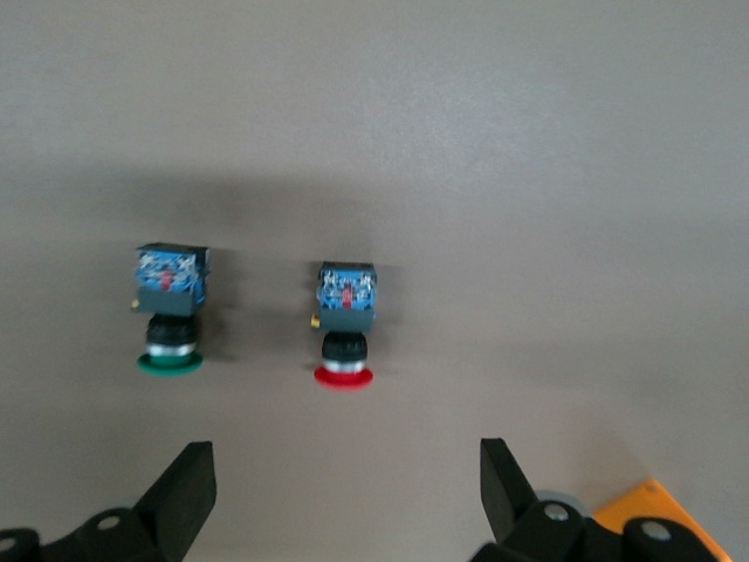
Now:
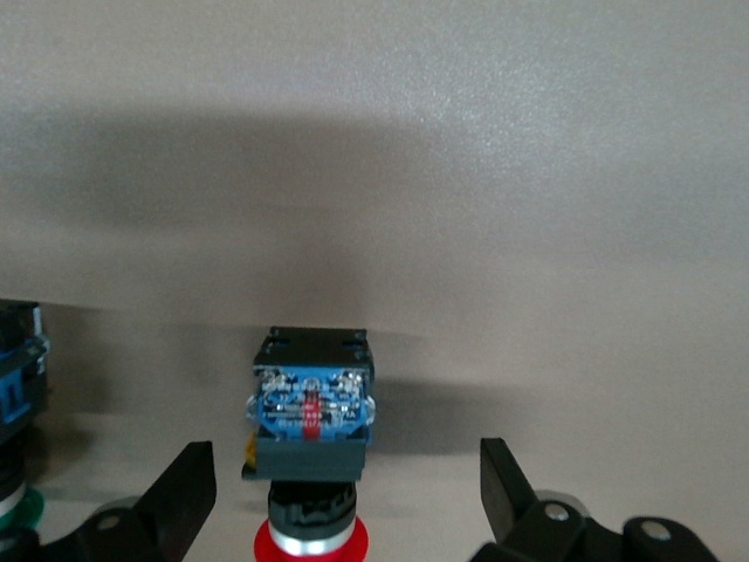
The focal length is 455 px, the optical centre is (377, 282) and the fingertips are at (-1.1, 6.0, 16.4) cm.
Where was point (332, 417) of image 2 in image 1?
[357, 297]
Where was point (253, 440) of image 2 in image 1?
[318, 312]
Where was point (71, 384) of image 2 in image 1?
[219, 291]
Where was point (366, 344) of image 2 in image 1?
[373, 267]
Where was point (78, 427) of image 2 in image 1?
[219, 317]
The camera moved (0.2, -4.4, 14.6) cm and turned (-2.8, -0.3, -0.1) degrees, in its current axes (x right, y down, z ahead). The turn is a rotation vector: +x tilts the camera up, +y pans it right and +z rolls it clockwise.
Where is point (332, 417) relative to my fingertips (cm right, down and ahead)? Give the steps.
In image 1: (357, 297)
Lens distortion: small
With the camera's turn undone = (357, 297) rotated by (2.8, 0.3, 0.1) degrees = (359, 275)
Parallax in y = 275 - 417 = -142 px
Pixels from centre = 275 - 282 = -7 px
Depth = (focal length * move down - pixels from centre * move ahead) / parallax = (455 * (-4.4) - (-7) * 14.6) / (-142) = (-2002 - (-102.2)) / (-142) = -1899.8 / (-142) = 13.4 cm
Right of the camera = (x - centre x) * depth / focal length = (332 - 377) * 13.4 / 455 = -1.3 cm
Down from the camera = (y - centre y) * depth / focal length = (417 - 282) * 13.4 / 455 = 4.0 cm
From the fingertips = (right, down, depth) - fingertips = (-1.3, 4.0, 13.4) - (-1.1, 6.0, 16.4) = (-0.2, -2.0, -3.0) cm
Is that point where the fingertips would close? no
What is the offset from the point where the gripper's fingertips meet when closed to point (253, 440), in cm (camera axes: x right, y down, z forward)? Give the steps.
In image 1: (318, 312)
Lens distortion: small
With the camera's turn undone = (318, 312) rotated by (2.8, 0.3, 0.1) degrees = (321, 290)
Parallax in y = 290 - 440 = -150 px
Pixels from centre = 290 - 282 = 8 px
Depth = (focal length * move down - pixels from centre * move ahead) / parallax = (455 * (-4.4) - 8 * 14.6) / (-150) = (-2002 - 116.8) / (-150) = -2118.8 / (-150) = 14.1 cm
Right of the camera = (x - centre x) * depth / focal length = (253 - 377) * 14.1 / 455 = -3.8 cm
Down from the camera = (y - centre y) * depth / focal length = (440 - 282) * 14.1 / 455 = 4.9 cm
From the fingertips = (right, down, depth) - fingertips = (-3.8, 4.9, 14.1) - (-1.1, 6.0, 16.4) = (-2.7, -1.1, -2.3) cm
Is that point where the fingertips would close? maybe
